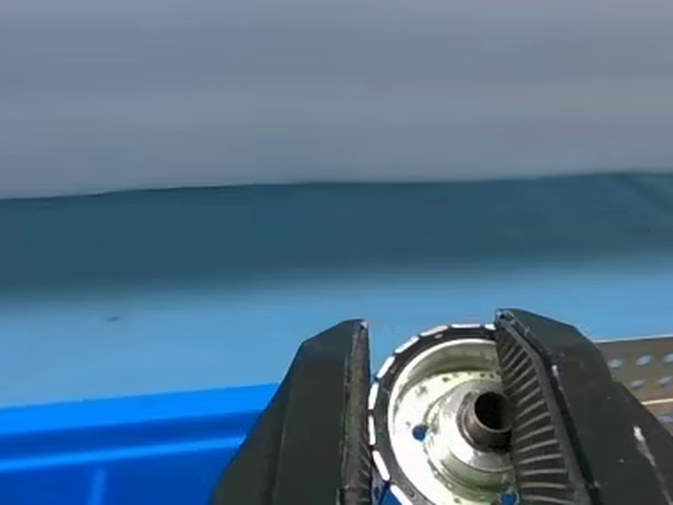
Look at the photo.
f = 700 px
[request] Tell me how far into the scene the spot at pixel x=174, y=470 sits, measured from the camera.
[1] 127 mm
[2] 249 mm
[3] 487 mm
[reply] [2] 249 mm
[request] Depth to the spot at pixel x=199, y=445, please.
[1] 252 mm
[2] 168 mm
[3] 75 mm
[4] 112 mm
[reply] [1] 252 mm
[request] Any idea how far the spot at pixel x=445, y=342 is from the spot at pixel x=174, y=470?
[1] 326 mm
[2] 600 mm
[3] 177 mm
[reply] [3] 177 mm
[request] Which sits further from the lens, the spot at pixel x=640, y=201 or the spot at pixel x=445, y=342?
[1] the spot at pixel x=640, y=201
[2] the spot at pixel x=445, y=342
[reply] [1] the spot at pixel x=640, y=201
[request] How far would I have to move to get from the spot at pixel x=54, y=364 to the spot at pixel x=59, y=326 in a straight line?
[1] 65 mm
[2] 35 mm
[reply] [2] 35 mm
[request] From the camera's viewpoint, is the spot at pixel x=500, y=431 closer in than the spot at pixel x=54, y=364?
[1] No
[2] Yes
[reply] [2] Yes
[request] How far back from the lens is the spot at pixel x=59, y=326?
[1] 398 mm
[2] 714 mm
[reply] [1] 398 mm
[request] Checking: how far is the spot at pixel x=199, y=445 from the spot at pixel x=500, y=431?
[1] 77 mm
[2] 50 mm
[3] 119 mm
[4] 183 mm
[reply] [4] 183 mm
